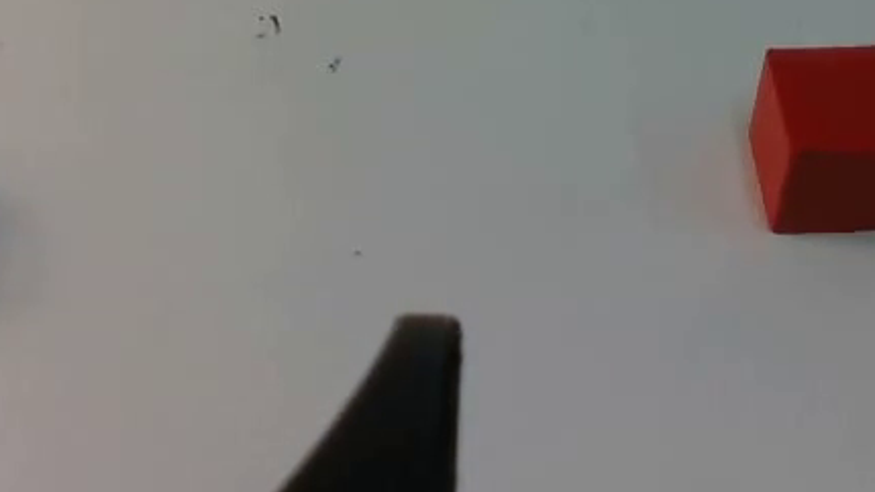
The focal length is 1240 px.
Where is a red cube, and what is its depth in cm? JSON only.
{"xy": [839, 135], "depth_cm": 42.9}
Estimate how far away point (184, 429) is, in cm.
41.5
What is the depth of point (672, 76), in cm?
51.6
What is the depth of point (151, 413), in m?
0.419
